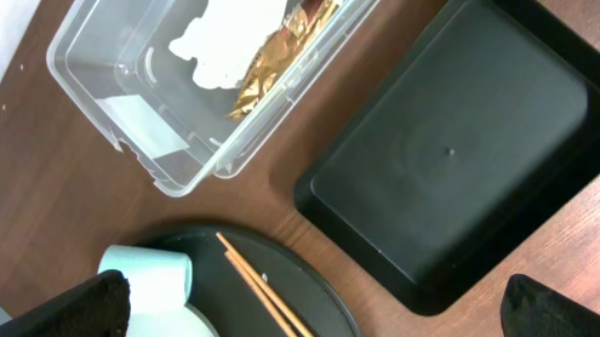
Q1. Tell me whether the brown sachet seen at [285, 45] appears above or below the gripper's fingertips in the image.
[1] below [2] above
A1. [2]

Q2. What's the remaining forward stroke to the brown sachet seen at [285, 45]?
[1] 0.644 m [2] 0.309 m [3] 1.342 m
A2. [2]

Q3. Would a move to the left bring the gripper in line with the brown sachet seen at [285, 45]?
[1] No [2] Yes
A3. [2]

